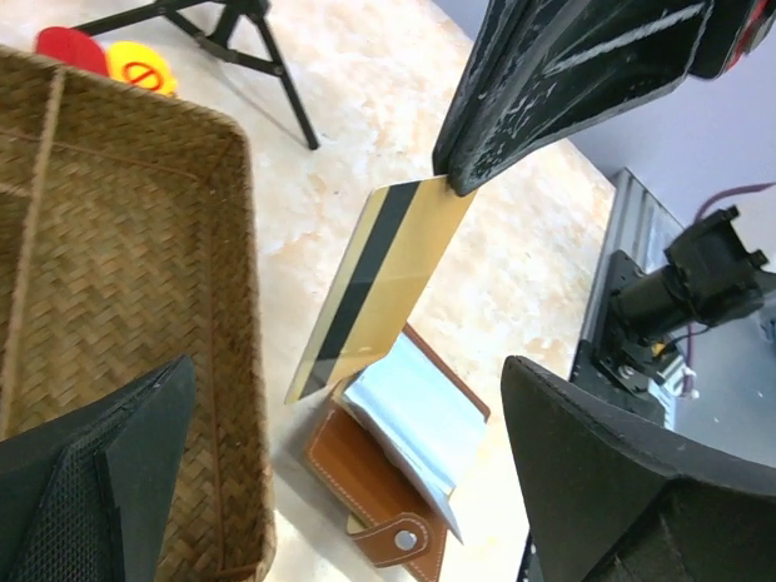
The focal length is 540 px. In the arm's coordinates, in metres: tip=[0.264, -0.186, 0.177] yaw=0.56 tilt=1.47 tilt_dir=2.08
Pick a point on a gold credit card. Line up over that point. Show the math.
Gold credit card: pixel (412, 215)
Going straight down, the gripper lands at: (191, 498)
Offset right in the image ≈ 0.004 m
Offset up in the image ≈ 0.035 m
Image right, in the arm's axes = (cos(yaw), sin(yaw)) = (cos(0.56), sin(0.56)) = (0.847, 0.531)
Image up, in the arm's axes = (-sin(yaw), cos(yaw)) = (-0.531, 0.847)
Move = offset right * image right + offset up * image up = 0.004 * (0.847, 0.531) + 0.035 * (-0.531, 0.847) = (-0.015, 0.032) m
Target = tip + move = (0.264, -0.186) + (-0.015, 0.032) = (0.249, -0.154) m
Length of the move = sqrt((-0.015)^2 + 0.032^2) = 0.035 m
Lined up before the move (within 0.02 m)? 0.035 >= 0.02, so no
